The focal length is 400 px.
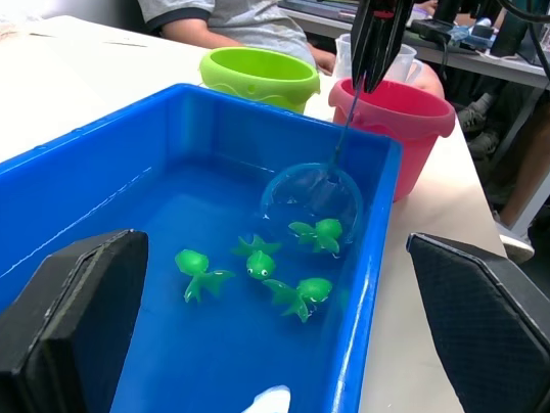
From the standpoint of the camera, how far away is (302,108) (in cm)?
37.0

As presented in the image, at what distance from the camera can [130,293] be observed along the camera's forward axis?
8.2 centimetres

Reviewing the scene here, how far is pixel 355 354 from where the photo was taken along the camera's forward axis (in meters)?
0.147

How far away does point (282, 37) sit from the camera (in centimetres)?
106.3

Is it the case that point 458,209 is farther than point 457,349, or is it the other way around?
point 458,209

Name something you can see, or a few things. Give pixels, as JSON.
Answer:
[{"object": "clear cup", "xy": [405, 61]}]

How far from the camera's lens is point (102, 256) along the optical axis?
7.3cm

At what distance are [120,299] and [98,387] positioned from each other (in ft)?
0.053

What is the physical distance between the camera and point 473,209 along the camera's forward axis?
16.35 inches

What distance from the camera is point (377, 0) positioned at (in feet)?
0.927

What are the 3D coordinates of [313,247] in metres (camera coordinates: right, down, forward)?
(0.027, 0.029, 0.282)

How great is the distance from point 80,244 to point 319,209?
10.11 inches

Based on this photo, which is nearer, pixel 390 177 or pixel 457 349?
pixel 457 349

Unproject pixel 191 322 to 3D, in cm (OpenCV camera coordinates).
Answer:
(-4.5, 6.3, 21.8)

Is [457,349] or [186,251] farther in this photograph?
[186,251]

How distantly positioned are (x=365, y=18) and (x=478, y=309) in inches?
10.54

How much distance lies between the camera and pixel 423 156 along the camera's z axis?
0.349 metres

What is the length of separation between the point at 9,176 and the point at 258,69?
0.299m
